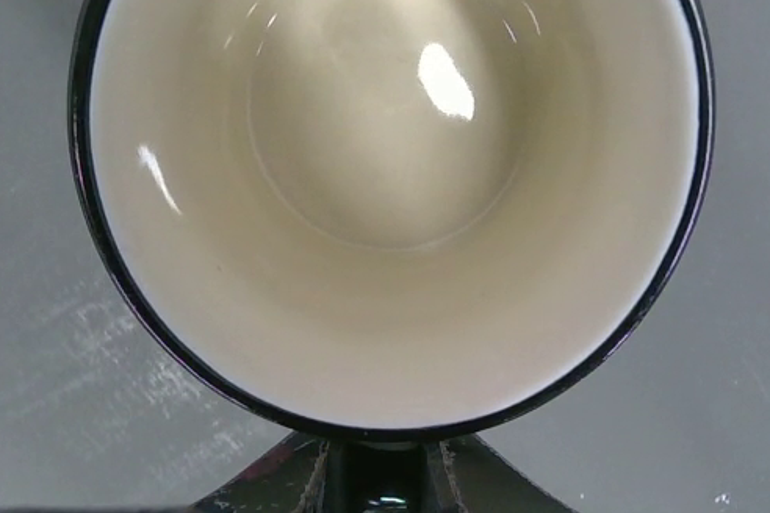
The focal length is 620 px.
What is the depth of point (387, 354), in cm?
11.0
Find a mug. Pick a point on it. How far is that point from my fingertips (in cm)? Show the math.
Where the fingertips would meet: at (389, 392), depth ≈ 14.9 cm
Mug: at (393, 166), depth ≈ 15.9 cm
Forward = object depth − fingertip depth = 15.9 − 14.9 = 1.0 cm
Right of the fingertips ≈ 0.1 cm
Down from the fingertips ≈ -5.7 cm
Distance = √(forward² + right² + down²) = √(1.0² + 0.1² + (-5.7)²) = 5.8 cm
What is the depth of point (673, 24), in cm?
9.1
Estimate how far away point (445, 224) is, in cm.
15.9
